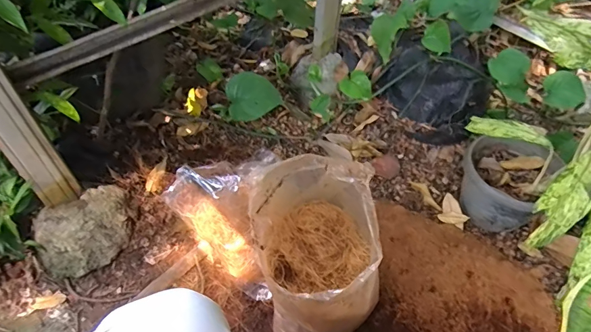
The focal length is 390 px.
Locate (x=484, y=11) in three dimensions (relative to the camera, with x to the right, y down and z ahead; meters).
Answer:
(0.551, -0.450, 1.142)

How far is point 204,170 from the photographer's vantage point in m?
0.896

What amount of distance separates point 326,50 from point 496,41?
680mm

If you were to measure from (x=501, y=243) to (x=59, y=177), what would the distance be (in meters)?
1.046

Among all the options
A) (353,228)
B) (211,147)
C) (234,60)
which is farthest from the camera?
(234,60)

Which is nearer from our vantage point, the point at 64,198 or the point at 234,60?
the point at 64,198

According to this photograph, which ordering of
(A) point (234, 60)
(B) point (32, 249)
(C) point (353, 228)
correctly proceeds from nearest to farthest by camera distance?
(C) point (353, 228) < (B) point (32, 249) < (A) point (234, 60)

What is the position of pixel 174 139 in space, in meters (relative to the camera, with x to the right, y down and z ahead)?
(-0.353, -0.076, 1.126)

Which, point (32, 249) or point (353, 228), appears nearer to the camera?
point (353, 228)

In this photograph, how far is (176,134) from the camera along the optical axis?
113.9cm

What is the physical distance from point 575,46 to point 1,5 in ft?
2.941

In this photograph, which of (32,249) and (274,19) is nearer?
(32,249)

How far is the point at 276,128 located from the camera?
3.900 ft

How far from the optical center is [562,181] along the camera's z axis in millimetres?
644

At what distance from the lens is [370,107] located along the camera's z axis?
3.913 ft

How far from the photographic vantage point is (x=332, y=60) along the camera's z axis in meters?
1.212

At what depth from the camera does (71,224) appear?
32.23 inches

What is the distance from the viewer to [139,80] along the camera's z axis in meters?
1.079

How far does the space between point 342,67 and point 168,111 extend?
55.3 centimetres

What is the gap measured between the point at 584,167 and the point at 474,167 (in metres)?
0.305

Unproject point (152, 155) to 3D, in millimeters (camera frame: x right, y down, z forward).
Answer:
(-387, -27, 1047)

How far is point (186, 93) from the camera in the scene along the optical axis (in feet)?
4.128

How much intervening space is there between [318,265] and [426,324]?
0.297 m
